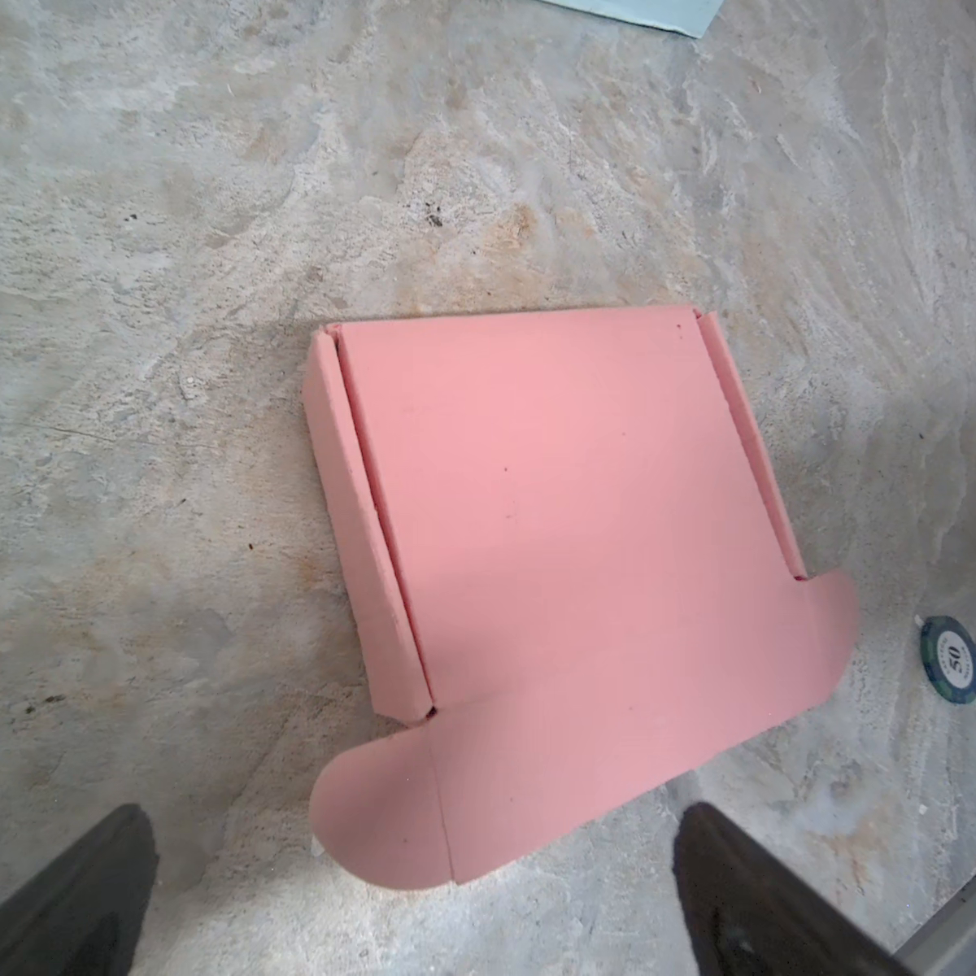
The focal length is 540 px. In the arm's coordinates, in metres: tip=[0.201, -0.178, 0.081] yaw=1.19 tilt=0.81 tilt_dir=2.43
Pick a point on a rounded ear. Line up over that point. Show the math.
Rounded ear: at (376, 818)
Spot straight below the gripper: (355, 799)
Offset right in the picture ≈ 0.006 m
Offset up in the picture ≈ -0.004 m
Picture right, in the arm's axes = (cos(yaw), sin(yaw)) = (cos(1.19), sin(1.19)) = (0.372, 0.928)
Picture up, in the arm's axes = (-sin(yaw), cos(yaw)) = (-0.928, 0.372)
Move = offset right · picture right + offset up · picture up = 0.006 · (0.372, 0.928) + (-0.004) · (-0.928, 0.372) = (0.006, 0.004) m
Target = tip + move = (0.201, -0.178) + (0.006, 0.004) = (0.207, -0.174) m
Length of the move = √(0.006² + 0.004²) = 0.007 m
Already lined up (within 0.02 m)? 0.007 < 0.02, so yes
